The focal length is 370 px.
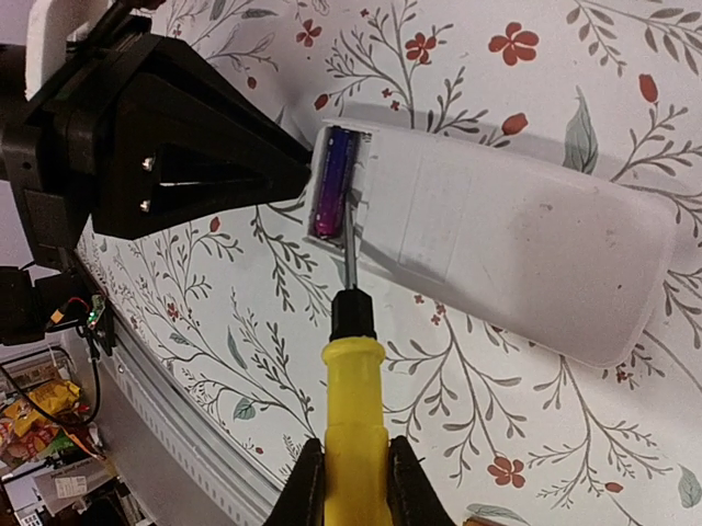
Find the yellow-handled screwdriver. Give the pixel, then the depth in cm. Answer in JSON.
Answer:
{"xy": [353, 384], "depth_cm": 9.5}

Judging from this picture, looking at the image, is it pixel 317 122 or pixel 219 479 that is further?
pixel 219 479

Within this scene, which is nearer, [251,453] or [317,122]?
[317,122]

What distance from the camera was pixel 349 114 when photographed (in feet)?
0.483

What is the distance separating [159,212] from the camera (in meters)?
0.133

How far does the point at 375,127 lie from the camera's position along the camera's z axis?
0.414ft

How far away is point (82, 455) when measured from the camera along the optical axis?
0.564 m

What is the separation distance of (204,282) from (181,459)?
0.746 feet

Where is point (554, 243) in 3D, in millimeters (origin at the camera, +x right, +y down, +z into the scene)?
(58, -5, 97)

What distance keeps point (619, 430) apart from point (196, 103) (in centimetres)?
19.1

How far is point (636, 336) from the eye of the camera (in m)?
0.087

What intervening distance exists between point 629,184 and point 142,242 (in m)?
0.315

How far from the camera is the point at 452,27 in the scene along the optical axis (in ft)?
0.380

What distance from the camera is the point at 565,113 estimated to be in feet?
0.335

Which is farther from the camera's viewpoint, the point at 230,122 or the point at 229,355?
the point at 229,355

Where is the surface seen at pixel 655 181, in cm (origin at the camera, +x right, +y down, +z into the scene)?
(9.5, -2.5, 8.9)

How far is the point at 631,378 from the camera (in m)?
0.102

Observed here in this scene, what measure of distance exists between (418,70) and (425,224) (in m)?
0.060
